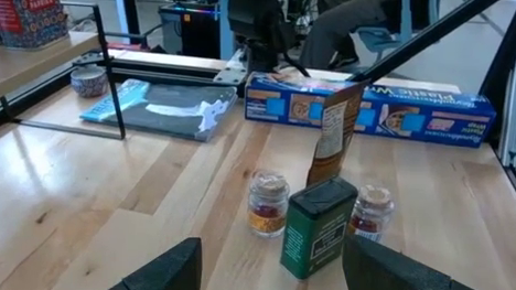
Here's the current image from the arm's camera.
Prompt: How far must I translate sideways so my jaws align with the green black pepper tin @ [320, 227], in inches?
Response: right by 2.3in

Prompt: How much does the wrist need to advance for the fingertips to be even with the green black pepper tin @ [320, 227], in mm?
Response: 166mm

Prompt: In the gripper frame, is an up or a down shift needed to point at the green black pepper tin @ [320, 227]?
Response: down

